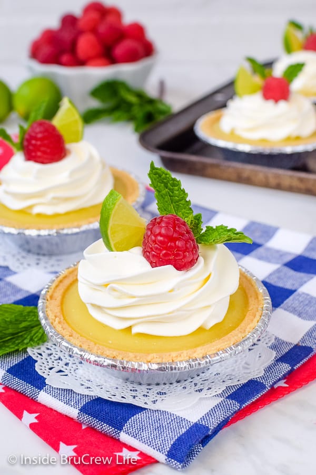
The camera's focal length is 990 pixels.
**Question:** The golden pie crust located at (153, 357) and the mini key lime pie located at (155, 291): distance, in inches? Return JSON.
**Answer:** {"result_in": 1.1}

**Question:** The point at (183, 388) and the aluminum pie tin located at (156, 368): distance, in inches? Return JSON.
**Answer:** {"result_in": 1.0}

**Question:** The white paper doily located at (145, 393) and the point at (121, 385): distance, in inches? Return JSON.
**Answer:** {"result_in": 0.4}

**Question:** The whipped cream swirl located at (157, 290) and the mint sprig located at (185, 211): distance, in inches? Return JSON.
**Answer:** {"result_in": 1.6}

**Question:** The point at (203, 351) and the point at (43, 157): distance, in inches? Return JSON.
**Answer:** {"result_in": 6.8}

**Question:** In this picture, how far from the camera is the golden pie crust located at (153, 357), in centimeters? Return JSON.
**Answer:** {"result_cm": 38.8}

